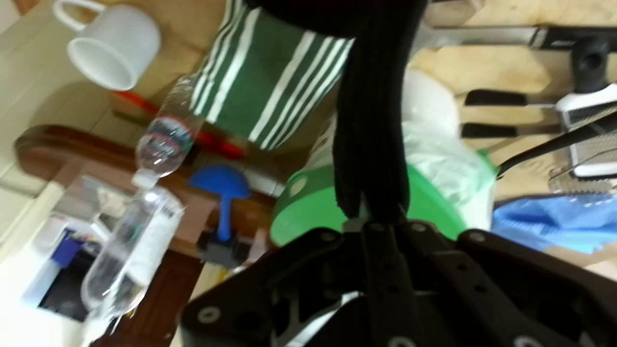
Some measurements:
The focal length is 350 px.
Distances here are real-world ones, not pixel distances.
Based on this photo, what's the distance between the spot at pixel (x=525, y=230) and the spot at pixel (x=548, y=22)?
Around 0.402 m.
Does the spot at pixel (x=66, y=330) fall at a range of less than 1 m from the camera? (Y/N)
N.
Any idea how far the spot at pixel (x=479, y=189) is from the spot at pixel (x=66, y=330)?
Around 3.763 m.
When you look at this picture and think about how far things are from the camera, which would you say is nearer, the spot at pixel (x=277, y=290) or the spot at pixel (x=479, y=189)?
The spot at pixel (x=277, y=290).
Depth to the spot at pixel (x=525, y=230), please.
Around 0.642 m.
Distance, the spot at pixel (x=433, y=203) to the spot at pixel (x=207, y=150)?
Around 0.547 m.
